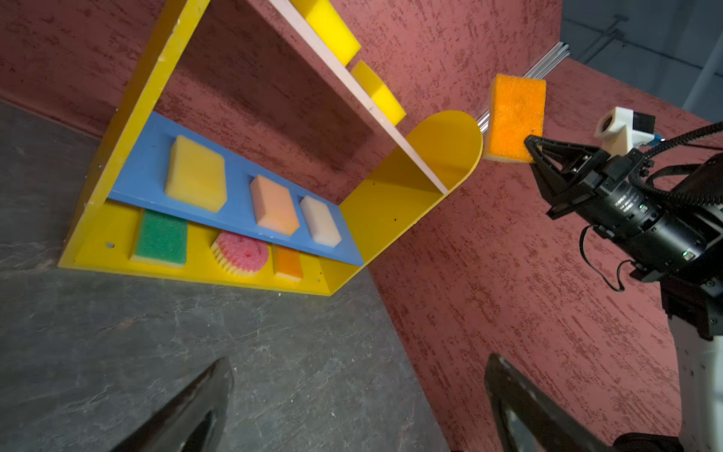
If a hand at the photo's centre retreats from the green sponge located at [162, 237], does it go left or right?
right
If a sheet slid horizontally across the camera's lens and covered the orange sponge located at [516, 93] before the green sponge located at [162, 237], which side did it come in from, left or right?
right
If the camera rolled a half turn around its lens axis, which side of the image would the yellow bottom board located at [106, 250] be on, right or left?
right
